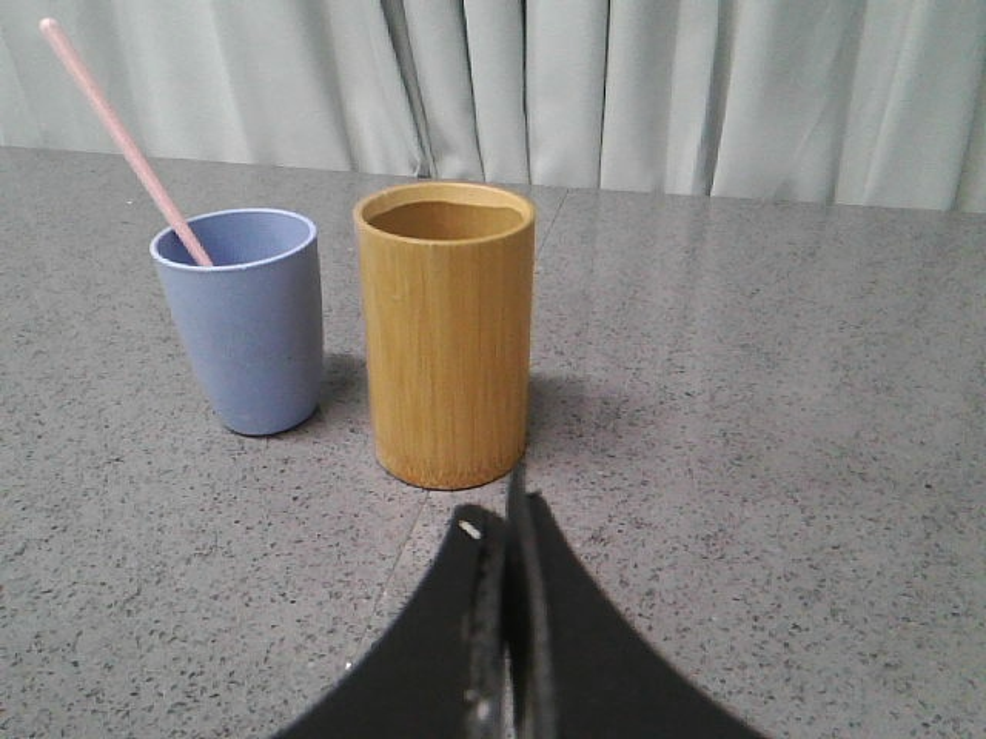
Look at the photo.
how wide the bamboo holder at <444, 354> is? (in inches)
About 3.0 inches, judging by the image.
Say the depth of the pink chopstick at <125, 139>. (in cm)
36.8 centimeters, roughly.
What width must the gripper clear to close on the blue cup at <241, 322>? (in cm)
The blue cup at <241, 322>: about 7.1 centimeters.
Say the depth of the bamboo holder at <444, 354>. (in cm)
33.2 centimeters, roughly.
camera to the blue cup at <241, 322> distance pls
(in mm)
Around 364 millimeters.
